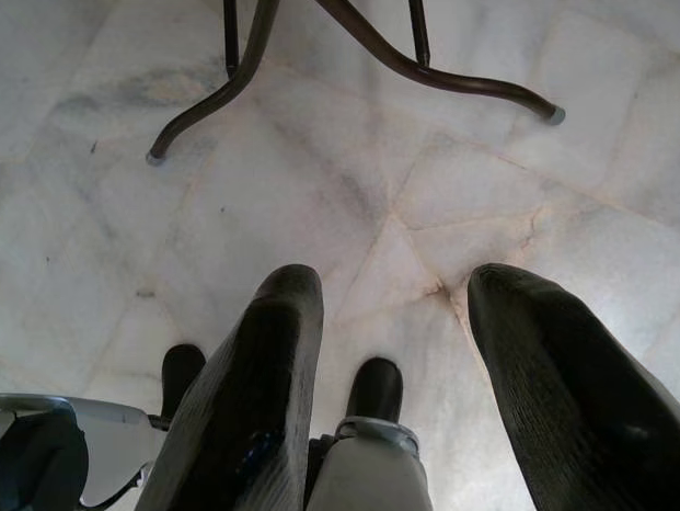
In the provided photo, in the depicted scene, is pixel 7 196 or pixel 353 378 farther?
pixel 7 196

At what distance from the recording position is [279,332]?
66 millimetres

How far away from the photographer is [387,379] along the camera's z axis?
2.025 ft

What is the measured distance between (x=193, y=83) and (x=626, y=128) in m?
0.696

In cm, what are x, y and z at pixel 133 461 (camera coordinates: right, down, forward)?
(-19.8, 19.7, 42.3)

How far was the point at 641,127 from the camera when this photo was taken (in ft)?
2.128

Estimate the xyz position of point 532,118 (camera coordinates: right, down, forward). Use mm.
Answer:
(293, -207, 668)

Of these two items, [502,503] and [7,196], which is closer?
[502,503]

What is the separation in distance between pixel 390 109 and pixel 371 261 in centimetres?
24.4

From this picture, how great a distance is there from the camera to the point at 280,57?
2.422 ft

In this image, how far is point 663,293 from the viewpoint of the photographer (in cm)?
61.5

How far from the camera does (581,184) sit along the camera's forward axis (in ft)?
2.123

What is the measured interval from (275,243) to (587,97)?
52.5 cm

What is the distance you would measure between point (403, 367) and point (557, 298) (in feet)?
1.915

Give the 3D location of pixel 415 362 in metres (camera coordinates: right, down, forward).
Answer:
(0.108, 0.153, 0.634)

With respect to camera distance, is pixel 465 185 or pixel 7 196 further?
pixel 7 196

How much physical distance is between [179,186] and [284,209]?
0.605ft

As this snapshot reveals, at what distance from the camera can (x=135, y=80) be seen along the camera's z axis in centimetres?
78.6

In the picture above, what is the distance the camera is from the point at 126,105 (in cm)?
77.5

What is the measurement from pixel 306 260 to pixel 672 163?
554 mm

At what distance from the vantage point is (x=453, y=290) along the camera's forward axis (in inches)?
25.36
